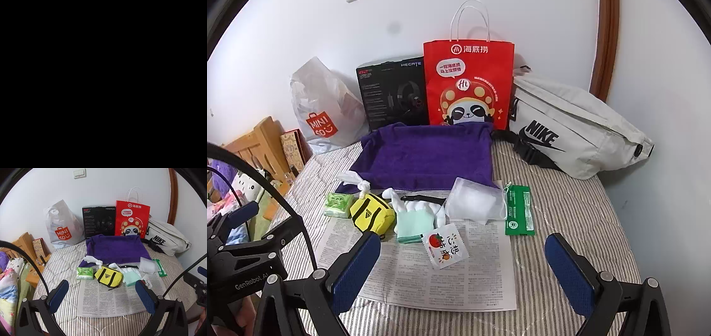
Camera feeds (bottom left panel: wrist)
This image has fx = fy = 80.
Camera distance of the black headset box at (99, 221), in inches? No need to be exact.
about 18 in
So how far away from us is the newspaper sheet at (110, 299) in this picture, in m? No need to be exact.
about 0.25 m
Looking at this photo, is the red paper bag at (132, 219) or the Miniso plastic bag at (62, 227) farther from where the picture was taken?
the red paper bag
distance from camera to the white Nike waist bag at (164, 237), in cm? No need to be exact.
about 39 cm
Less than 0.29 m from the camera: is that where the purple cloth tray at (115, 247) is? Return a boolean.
false
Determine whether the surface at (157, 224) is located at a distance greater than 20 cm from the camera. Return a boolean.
true
